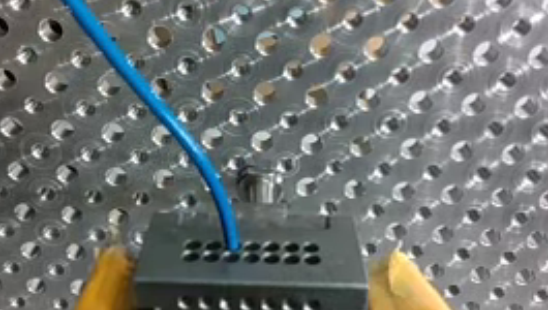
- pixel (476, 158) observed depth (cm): 26
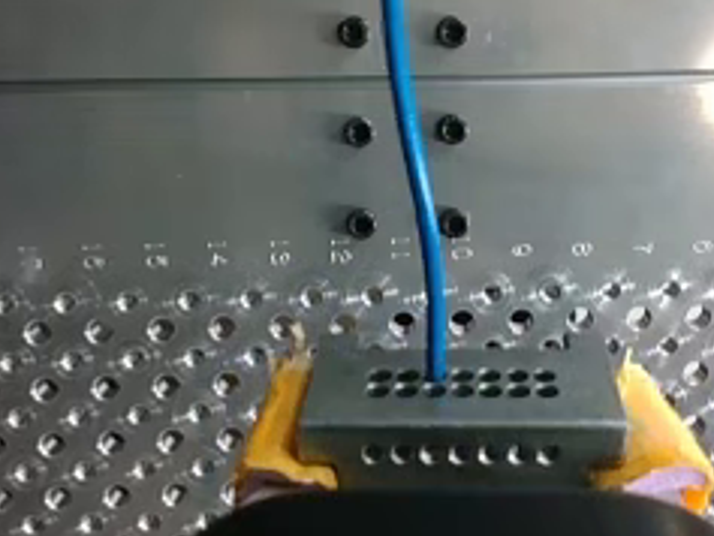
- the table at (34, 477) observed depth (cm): 33
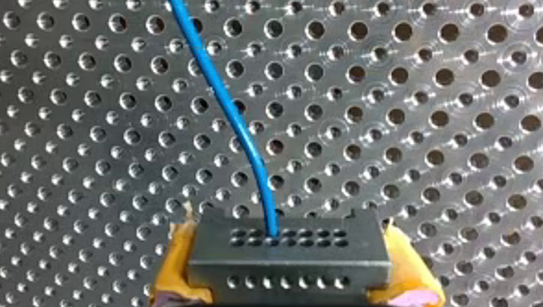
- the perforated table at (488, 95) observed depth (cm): 26
